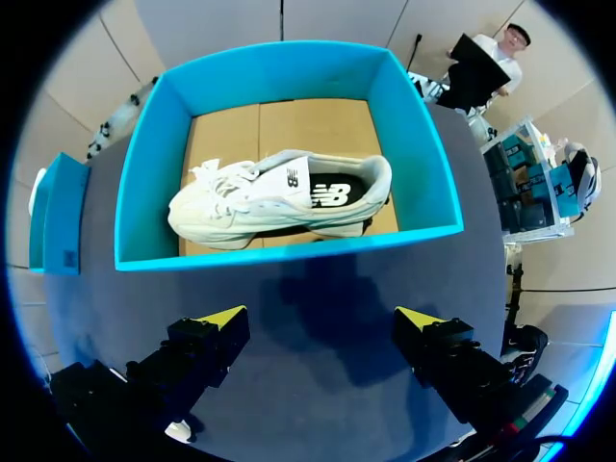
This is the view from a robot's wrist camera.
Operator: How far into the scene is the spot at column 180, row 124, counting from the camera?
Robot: 10 inches
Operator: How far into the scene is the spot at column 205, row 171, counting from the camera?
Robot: 8 inches
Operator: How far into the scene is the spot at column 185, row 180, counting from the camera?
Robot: 11 inches
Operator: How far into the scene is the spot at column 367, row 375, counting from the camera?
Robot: 11 inches
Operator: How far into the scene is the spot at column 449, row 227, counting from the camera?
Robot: 7 inches
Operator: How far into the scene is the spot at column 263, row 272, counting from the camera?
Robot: 11 inches
